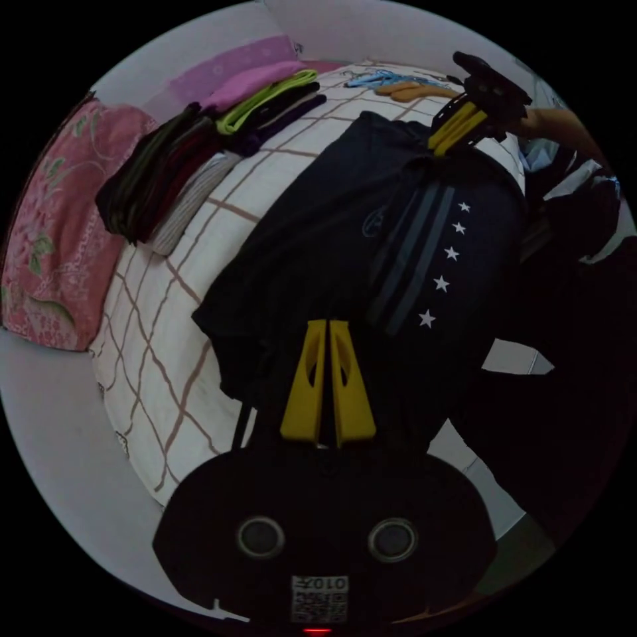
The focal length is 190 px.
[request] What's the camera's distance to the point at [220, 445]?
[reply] ~26.6 cm.
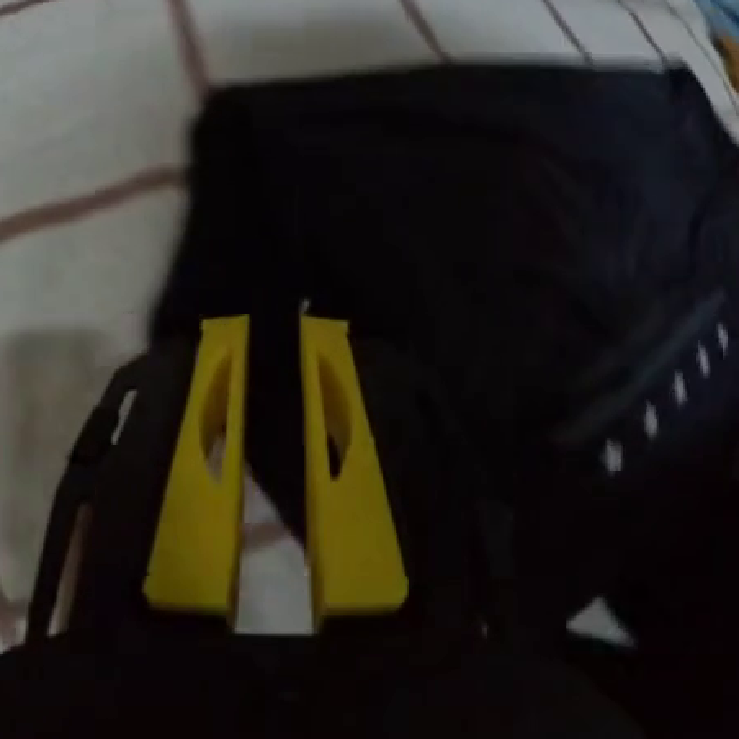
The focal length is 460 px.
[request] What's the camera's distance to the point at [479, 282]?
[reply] ~28.0 cm.
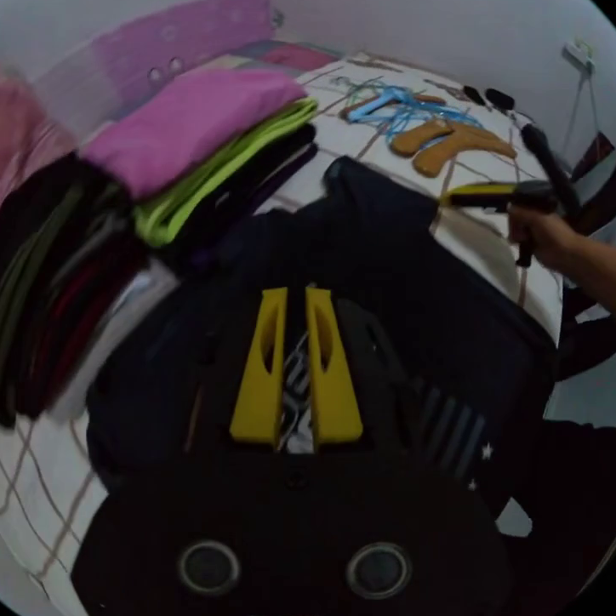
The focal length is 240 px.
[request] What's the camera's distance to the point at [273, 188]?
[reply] ~41.6 cm.
